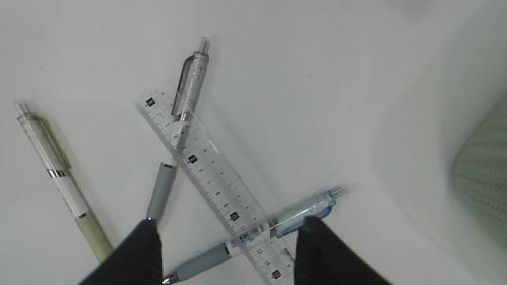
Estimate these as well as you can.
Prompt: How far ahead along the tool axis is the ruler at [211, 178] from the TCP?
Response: ~168 mm

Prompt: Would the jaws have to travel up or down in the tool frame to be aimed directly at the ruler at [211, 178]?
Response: down

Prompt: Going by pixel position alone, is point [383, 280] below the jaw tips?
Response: yes

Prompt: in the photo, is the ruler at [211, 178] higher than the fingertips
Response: yes

